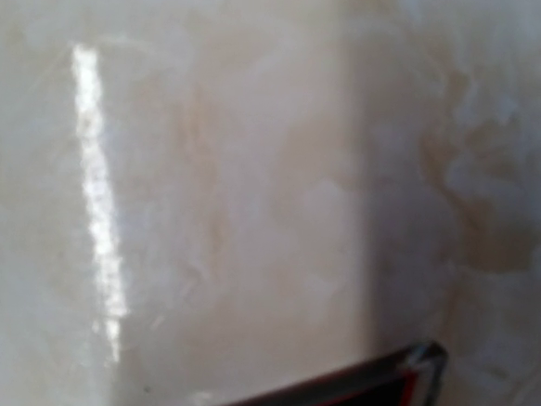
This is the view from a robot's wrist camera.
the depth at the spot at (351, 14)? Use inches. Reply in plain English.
The depth of the spot at (351, 14) is 3.5in.

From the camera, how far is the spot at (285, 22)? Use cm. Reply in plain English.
The range from the camera to the spot at (285, 22) is 9.0cm.

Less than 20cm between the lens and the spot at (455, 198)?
yes

